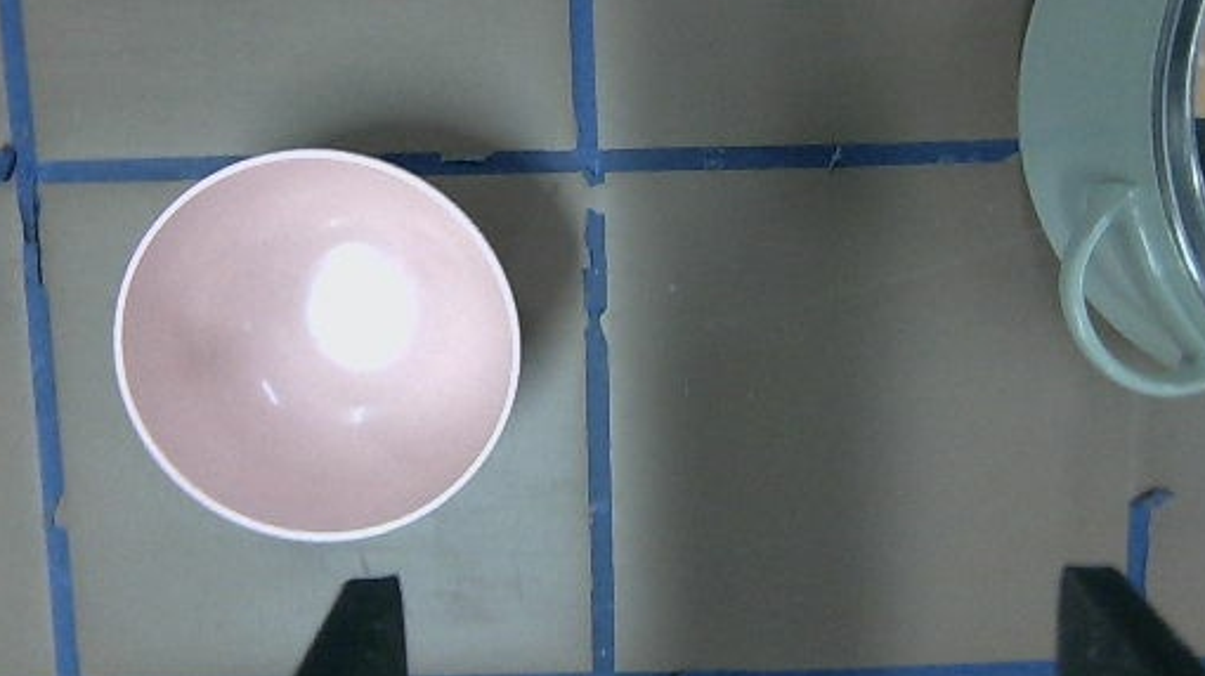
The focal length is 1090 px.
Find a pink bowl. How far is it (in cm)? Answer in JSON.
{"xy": [315, 325], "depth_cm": 47.0}
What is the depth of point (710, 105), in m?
0.486
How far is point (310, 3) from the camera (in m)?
0.477
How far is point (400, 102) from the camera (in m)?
0.481
